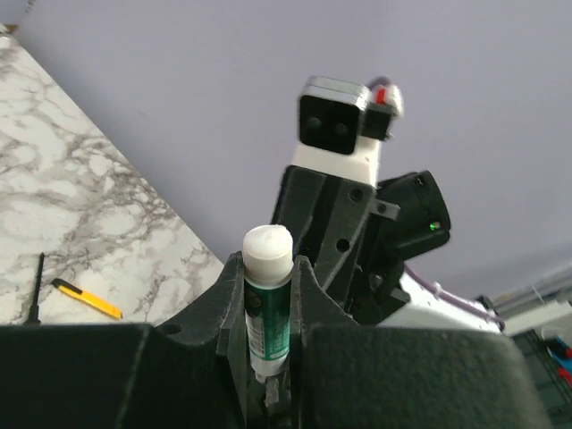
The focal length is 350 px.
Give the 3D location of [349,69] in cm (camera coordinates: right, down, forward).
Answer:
(10.7, -26.2, 61.1)

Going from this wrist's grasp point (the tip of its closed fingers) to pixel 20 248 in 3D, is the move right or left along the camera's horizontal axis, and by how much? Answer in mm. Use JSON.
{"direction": "left", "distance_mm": 351}

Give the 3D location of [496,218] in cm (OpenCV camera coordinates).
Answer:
(41.0, -0.1, 68.6)

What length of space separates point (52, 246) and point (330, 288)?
1.503ft

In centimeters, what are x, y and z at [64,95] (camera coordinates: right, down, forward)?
(-43.4, -23.9, 67.0)

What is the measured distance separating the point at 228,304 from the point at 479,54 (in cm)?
64.7

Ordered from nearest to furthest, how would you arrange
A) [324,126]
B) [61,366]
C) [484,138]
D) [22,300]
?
[61,366] → [324,126] → [22,300] → [484,138]

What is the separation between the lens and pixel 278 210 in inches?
8.64

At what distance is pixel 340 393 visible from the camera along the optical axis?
1.21 inches

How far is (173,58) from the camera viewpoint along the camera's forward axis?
2.142 ft

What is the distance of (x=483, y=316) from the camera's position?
1.386 ft

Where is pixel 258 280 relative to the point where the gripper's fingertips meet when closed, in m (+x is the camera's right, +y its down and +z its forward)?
(-0.004, 0.003, -0.027)

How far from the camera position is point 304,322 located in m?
0.079

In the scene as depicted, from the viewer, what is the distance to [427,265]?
2.493ft

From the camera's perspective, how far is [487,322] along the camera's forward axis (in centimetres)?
41.7

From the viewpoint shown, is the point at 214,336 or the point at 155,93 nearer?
the point at 214,336

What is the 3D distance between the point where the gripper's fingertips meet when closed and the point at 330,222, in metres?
0.070

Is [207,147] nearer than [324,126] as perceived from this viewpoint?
No

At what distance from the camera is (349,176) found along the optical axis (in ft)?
0.742

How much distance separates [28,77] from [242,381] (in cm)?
76.0

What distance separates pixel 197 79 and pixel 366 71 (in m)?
0.315

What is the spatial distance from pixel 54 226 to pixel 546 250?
35.00 inches

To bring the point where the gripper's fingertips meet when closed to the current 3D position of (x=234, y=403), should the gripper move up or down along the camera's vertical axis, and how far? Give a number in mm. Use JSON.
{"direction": "down", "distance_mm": 24}

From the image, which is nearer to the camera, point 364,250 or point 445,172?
point 364,250

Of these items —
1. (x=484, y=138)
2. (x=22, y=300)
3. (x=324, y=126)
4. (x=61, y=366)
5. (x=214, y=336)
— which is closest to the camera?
(x=61, y=366)

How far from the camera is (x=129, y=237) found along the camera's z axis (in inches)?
24.43

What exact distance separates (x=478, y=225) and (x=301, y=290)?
70.6 cm
